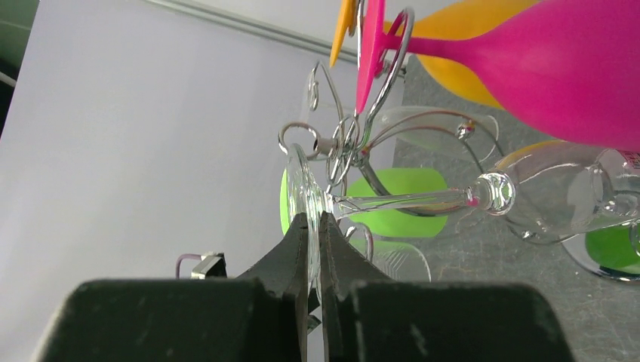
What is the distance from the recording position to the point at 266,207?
870 millimetres

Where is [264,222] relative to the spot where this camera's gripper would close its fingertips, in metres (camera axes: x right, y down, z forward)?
(-0.142, 0.089, 0.717)

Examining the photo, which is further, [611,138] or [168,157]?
[168,157]

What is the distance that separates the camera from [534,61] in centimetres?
15.6

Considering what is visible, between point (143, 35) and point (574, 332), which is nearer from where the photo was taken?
point (574, 332)

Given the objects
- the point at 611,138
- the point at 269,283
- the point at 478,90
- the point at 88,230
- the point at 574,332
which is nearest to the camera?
the point at 269,283

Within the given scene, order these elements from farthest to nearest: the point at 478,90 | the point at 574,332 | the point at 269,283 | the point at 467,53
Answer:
the point at 574,332
the point at 478,90
the point at 467,53
the point at 269,283

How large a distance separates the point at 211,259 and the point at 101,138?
54.8 cm

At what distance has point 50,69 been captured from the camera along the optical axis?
0.76m

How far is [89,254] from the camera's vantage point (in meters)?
0.76

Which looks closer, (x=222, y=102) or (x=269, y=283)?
(x=269, y=283)

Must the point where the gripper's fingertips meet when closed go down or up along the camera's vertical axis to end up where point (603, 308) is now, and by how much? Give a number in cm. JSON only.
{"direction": "down", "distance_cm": 11.6}

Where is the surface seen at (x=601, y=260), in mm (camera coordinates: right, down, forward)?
(300, 83, 343)

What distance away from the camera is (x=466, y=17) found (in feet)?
0.72

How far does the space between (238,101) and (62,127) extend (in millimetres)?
412

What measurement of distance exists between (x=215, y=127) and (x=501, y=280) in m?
0.71

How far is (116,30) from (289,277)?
95.7 centimetres

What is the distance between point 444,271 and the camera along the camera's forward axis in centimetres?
59.6

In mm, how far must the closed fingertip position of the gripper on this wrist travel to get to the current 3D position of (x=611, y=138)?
143

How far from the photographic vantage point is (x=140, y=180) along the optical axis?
2.607 feet

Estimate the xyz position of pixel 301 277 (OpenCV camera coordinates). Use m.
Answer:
(-0.004, 0.023, 0.079)

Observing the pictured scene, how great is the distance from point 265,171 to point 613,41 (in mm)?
787

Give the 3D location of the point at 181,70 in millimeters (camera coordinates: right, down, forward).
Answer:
(-351, -286, 830)

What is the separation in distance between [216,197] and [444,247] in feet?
1.82

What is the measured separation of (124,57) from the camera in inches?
31.41

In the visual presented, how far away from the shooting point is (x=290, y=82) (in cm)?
90.2

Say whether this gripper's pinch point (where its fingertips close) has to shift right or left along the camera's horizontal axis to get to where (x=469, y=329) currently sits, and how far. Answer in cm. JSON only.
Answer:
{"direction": "right", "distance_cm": 1.6}
